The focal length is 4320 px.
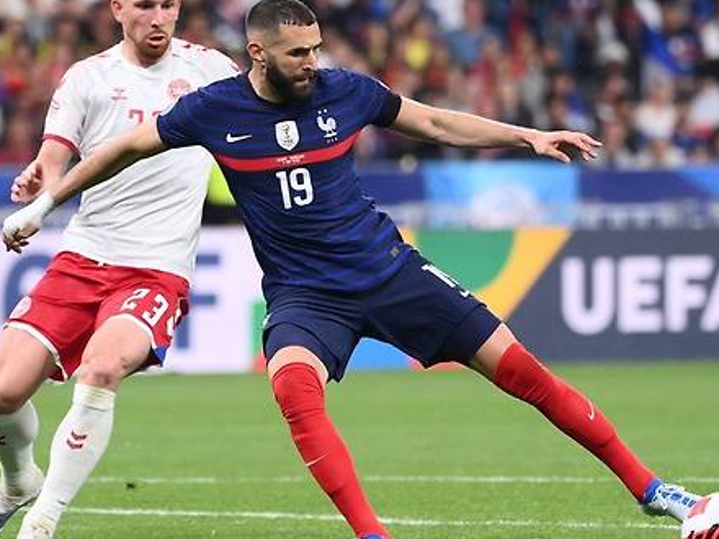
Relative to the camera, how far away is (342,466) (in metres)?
16.6

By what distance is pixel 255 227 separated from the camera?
57.2ft

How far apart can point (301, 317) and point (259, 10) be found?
1248 mm

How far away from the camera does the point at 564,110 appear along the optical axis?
160 ft

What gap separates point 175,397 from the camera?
3483 cm

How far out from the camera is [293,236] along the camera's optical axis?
1725cm

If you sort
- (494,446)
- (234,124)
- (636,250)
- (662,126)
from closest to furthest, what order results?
1. (234,124)
2. (494,446)
3. (636,250)
4. (662,126)

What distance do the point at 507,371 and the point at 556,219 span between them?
87.5 feet

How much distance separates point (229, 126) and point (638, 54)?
115 ft

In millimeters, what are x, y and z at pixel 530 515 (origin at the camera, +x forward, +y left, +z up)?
(20130, -796, -1146)

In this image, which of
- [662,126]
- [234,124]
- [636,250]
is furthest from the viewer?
[662,126]

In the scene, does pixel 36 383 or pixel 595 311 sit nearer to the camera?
pixel 36 383

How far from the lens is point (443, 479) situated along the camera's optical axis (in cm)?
2367

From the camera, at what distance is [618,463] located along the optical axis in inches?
683

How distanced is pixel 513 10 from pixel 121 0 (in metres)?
33.7

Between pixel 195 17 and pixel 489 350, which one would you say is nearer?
pixel 489 350

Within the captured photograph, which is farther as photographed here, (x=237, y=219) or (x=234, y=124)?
(x=237, y=219)

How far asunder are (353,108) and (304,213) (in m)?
0.50

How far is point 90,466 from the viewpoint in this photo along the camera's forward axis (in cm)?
1798

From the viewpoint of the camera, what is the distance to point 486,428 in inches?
1165

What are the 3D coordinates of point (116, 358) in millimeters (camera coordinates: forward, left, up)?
(17869, 1004, -369)

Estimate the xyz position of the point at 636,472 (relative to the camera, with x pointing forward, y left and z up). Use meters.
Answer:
(17.24, -1.11, -0.81)

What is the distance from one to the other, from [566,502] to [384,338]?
12.7ft
